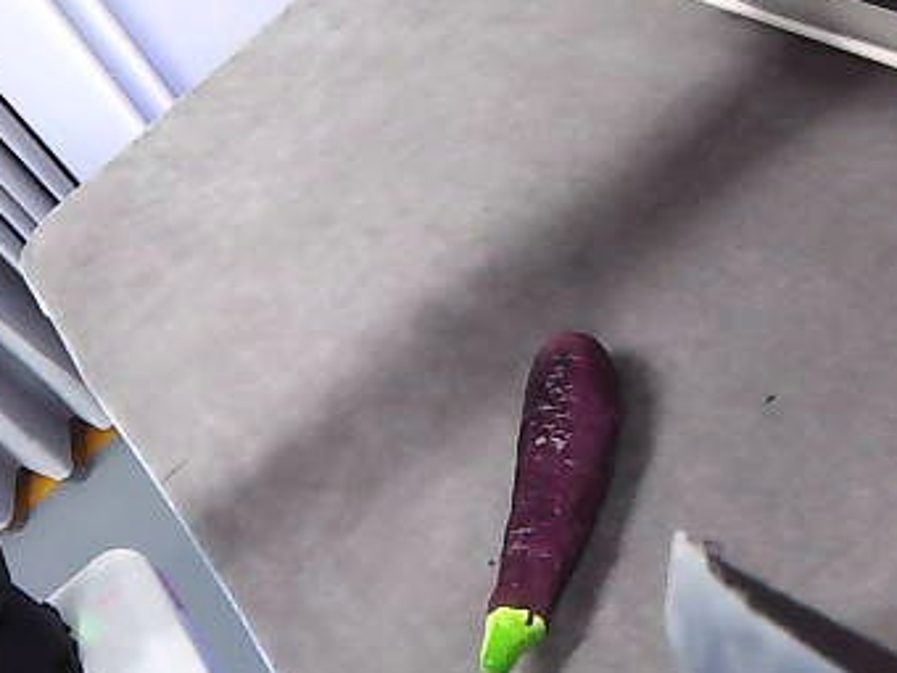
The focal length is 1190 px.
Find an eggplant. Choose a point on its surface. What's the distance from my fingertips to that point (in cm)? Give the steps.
Where the fingertips would meet: pixel (276, 576), depth ≈ 13.4 cm
Eggplant: pixel (568, 423), depth ≈ 53.3 cm
Forward = object depth − fingertip depth = 53.3 − 13.4 = 39.9 cm
Right of the fingertips ≈ 13.1 cm
Down from the fingertips ≈ 0.8 cm
Total distance = √(forward² + right² + down²) = √(39.9² + 13.1² + 0.8²) = 42.0 cm
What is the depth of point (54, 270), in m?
0.879
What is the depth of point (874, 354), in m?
0.514
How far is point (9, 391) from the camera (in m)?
1.790
